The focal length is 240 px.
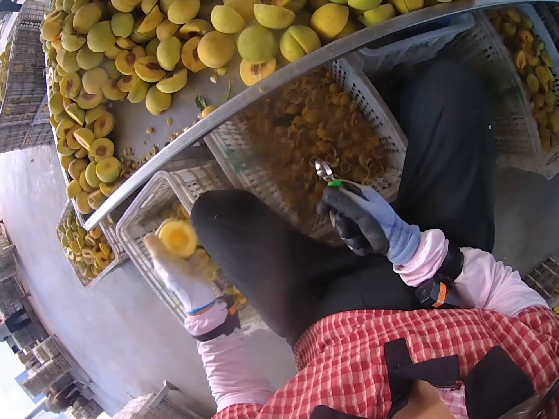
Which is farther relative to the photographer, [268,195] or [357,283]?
[268,195]

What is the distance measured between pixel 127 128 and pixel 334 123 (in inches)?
20.53

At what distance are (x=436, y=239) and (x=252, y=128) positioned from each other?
61.0cm

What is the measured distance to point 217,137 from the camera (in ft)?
1.787

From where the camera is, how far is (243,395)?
0.927 feet

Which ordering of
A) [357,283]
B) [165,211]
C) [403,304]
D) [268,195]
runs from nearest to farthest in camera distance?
1. [403,304]
2. [357,283]
3. [268,195]
4. [165,211]

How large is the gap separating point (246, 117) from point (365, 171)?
401 mm

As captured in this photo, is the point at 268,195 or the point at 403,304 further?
the point at 268,195

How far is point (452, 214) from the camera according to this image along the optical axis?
266mm

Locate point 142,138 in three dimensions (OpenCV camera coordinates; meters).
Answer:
(-0.271, -0.139, 0.411)

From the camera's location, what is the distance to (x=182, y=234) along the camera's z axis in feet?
1.131

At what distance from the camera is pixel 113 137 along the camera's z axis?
0.432 metres

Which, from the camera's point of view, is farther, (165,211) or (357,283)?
(165,211)

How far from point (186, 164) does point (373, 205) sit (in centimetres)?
56.1

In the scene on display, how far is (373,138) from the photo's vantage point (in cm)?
61.8

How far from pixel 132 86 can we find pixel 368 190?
42.8 cm

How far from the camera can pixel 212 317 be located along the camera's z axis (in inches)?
12.93

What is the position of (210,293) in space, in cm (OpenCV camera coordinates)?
(-10.9, 13.5, 35.9)

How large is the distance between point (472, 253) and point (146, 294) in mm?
1370

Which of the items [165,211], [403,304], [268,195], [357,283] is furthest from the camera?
[165,211]

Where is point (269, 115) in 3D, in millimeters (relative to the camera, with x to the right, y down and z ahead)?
(-28, -279, 683)

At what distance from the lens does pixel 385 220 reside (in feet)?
0.892

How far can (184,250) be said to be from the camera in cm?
33.7
